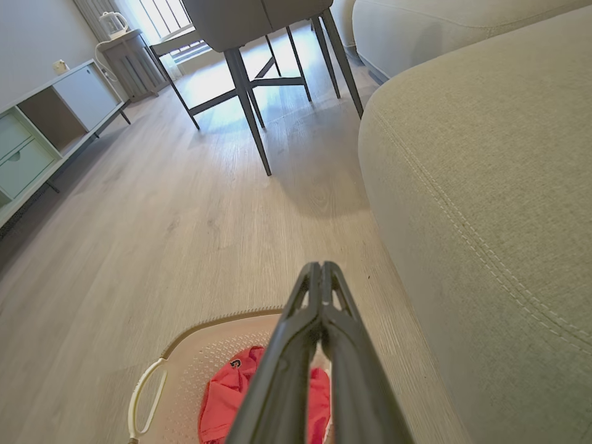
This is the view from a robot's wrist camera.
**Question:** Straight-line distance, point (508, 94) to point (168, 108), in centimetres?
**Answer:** 269.9

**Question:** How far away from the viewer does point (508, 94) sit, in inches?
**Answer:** 11.9

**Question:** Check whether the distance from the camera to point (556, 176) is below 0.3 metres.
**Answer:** Yes.

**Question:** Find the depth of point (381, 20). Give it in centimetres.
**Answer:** 103.3

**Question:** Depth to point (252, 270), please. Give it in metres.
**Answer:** 0.778

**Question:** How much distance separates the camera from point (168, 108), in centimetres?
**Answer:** 254.7

